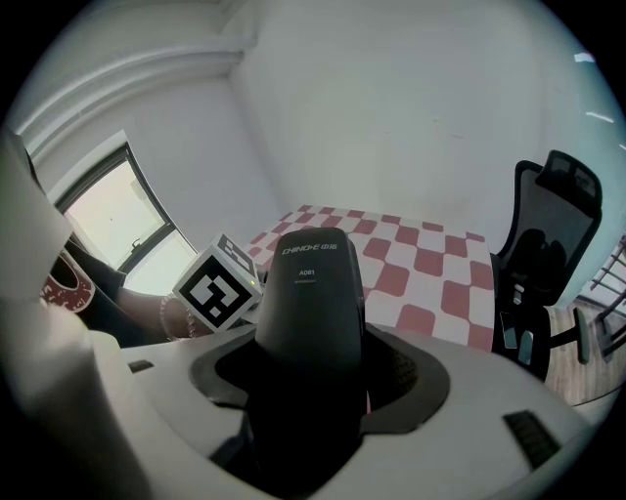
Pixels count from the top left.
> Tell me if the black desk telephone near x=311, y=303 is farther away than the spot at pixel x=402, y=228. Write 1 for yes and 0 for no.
0
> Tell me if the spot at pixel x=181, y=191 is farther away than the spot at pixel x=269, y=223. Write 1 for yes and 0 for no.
0
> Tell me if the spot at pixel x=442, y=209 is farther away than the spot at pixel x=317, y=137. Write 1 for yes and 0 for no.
0
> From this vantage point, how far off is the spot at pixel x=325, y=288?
approx. 8.3 cm
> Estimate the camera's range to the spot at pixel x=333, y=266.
approx. 9.1 cm
